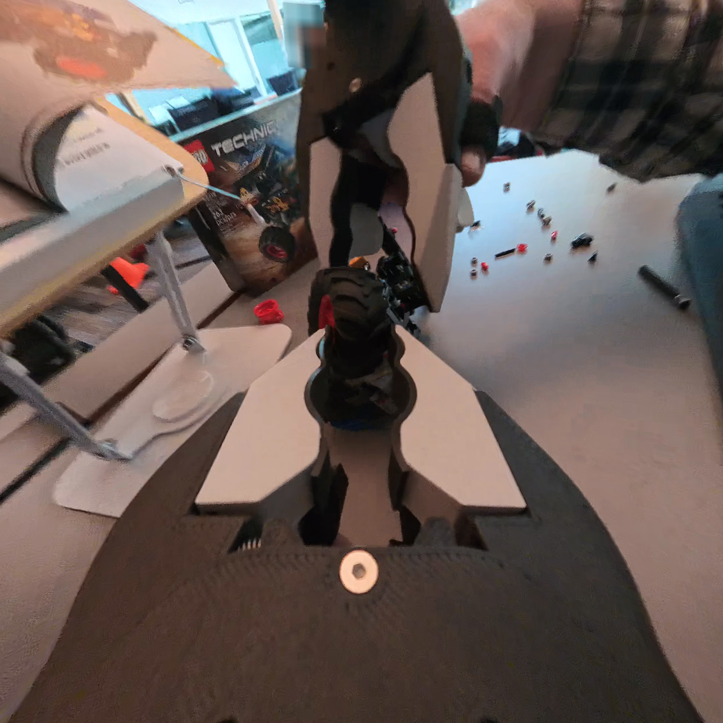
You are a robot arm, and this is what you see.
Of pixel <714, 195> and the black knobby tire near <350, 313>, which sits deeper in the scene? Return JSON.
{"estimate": "pixel <714, 195>"}
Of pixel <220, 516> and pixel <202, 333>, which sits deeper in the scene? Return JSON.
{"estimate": "pixel <202, 333>"}
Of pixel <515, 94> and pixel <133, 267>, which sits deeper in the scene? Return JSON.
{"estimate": "pixel <133, 267>"}
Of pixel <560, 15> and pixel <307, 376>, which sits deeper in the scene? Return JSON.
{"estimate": "pixel <560, 15>"}
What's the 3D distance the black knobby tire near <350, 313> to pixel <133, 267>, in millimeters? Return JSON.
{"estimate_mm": 3427}
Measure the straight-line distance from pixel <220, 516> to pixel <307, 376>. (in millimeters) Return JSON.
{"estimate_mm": 48}
